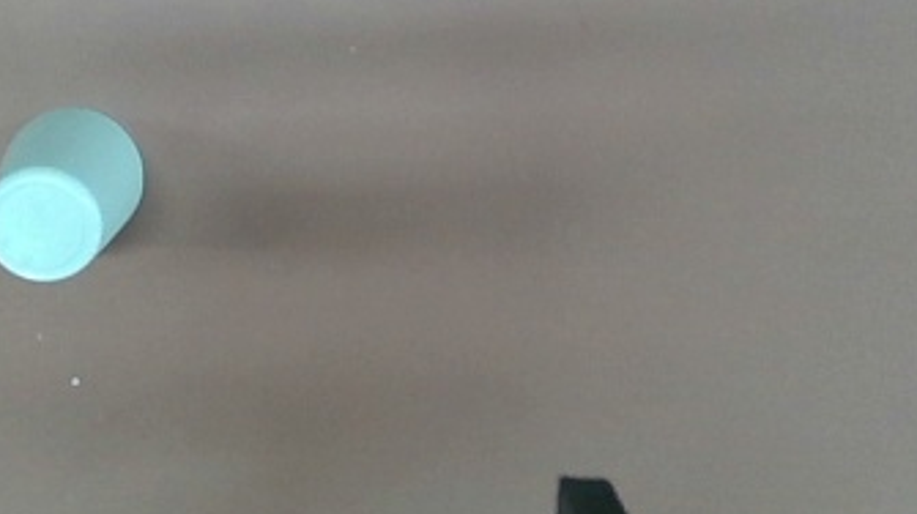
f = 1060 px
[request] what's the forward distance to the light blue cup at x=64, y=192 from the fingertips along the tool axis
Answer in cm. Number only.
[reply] 32.2
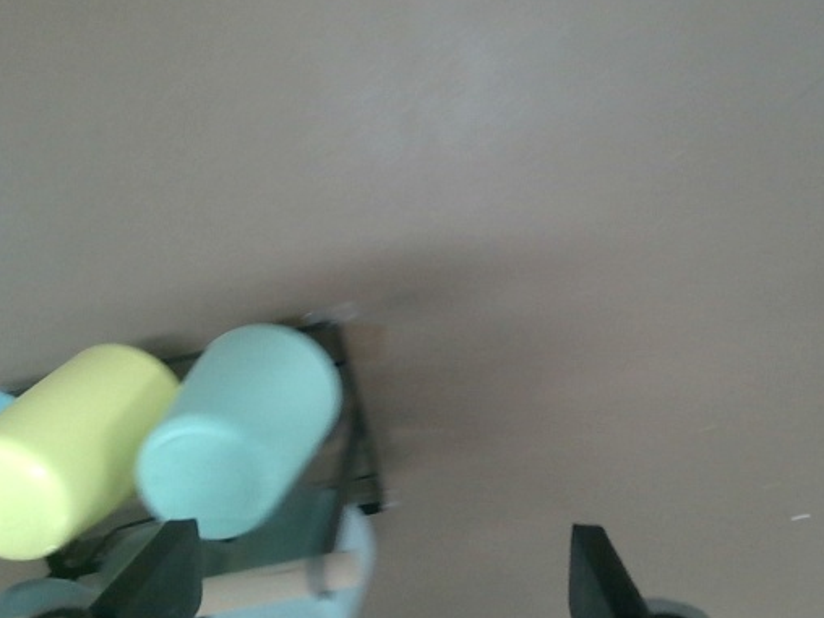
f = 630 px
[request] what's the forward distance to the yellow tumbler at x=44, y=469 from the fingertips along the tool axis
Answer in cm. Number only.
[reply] 7.7
